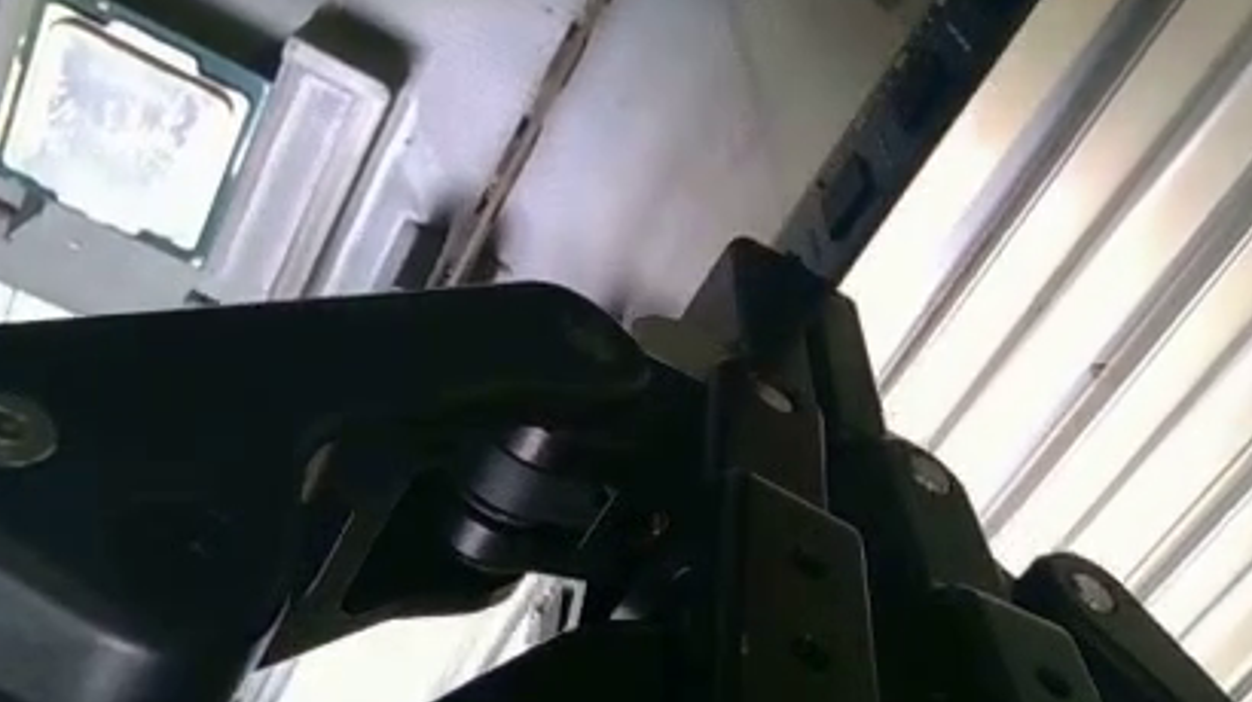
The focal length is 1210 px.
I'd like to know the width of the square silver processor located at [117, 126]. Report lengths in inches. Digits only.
1.4
